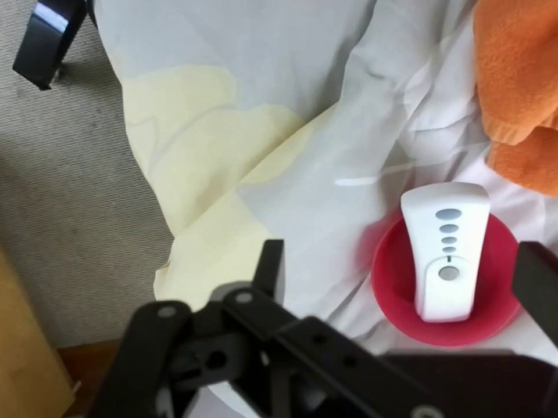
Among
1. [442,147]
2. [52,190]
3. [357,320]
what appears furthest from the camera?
[52,190]

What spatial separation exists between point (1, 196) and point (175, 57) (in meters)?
1.037

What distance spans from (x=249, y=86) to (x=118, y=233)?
947mm

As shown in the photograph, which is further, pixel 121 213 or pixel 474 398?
pixel 121 213

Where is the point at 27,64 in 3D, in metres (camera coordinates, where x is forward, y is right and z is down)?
(0.941, -0.520, -0.300)

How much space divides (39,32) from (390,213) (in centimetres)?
89.3

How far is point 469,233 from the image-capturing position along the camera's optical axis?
29.2cm

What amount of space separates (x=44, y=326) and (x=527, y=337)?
129.8 centimetres

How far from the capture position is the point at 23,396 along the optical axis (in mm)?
1108

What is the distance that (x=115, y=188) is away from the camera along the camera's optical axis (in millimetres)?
1130

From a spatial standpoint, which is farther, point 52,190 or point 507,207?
point 52,190

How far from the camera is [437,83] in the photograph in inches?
12.37

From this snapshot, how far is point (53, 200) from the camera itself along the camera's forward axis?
3.775ft

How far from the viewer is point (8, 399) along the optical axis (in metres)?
1.066

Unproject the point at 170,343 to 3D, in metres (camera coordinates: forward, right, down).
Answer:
(0.098, -0.024, 0.030)

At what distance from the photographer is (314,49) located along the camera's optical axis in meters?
0.317

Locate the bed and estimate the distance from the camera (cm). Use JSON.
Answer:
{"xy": [268, 140], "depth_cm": 33.7}

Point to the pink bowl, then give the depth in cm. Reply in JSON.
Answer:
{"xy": [497, 285], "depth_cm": 34.5}

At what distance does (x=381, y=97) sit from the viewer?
0.998ft

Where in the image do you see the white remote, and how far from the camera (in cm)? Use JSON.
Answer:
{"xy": [449, 296], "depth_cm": 32.6}
